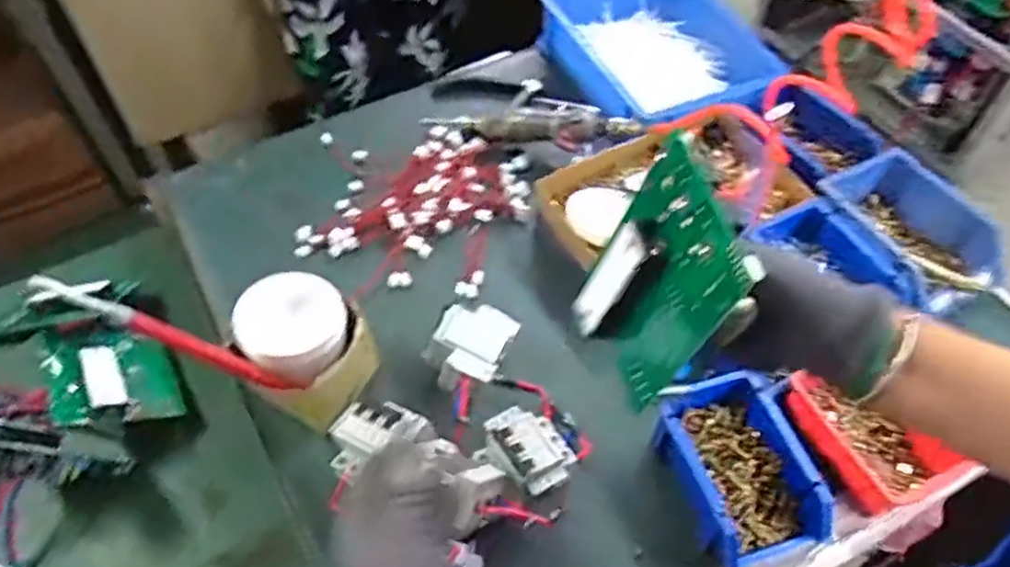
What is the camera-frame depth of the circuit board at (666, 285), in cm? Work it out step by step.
Edges: (680, 131), (636, 407)
Actual size parallel to the image plane ~ 16.6 cm
Apparent size = sqrt((680 - 636)**2 + (407 - 131)**2) = 279 px
Focal length ~ 720 px
Depth = focal length * actual size / apparent size = 720 * 16.6 / 279 = 42.8 cm
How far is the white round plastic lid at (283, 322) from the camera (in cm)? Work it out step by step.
Edges: (230, 327), (348, 327)
Actual size parallel to the image plane ~ 10.8 cm
Apparent size = 348 - 230 = 118 px
Depth = focal length * actual size / apparent size = 720 * 10.8 / 118 = 65.9 cm
